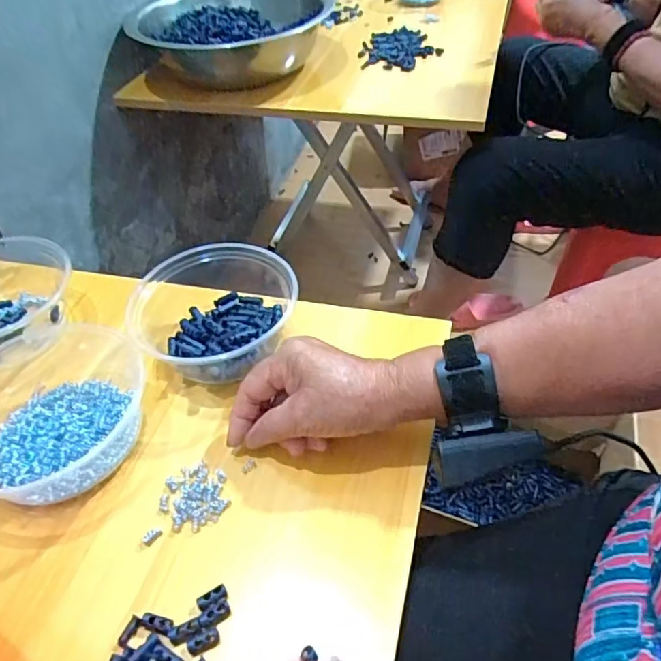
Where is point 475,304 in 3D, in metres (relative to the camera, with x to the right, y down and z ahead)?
(0.311, -0.055, 1.151)

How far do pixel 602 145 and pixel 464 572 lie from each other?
26.82 inches

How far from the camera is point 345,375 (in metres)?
0.368

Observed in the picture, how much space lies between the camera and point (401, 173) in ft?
4.368

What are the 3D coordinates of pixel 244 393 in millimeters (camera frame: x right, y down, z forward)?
(-62, 45, 400)

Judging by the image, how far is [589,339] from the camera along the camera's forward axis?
1.049 feet

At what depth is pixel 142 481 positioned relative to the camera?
40.3 centimetres

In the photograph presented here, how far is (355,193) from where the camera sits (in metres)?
1.108

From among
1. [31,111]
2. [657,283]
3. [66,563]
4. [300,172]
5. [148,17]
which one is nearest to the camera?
[657,283]

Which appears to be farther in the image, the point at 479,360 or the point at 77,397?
the point at 77,397

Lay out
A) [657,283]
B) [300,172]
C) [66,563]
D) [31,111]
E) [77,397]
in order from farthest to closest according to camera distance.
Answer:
[300,172], [31,111], [77,397], [66,563], [657,283]

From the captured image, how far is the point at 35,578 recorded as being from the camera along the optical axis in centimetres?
36.6

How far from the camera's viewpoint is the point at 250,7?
923 mm

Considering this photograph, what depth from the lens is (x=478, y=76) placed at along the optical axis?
33.23 inches

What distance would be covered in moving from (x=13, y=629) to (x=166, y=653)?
0.329ft

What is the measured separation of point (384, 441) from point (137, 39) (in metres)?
0.704

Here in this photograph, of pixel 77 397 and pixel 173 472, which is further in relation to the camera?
pixel 77 397

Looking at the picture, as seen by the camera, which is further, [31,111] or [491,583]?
[31,111]

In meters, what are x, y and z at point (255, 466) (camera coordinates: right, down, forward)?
(-0.054, 0.098, 0.402)

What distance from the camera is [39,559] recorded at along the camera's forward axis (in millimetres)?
375

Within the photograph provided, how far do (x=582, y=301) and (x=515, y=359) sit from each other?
0.054 metres

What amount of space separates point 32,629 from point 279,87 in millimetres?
775

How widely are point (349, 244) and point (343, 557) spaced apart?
1.039m
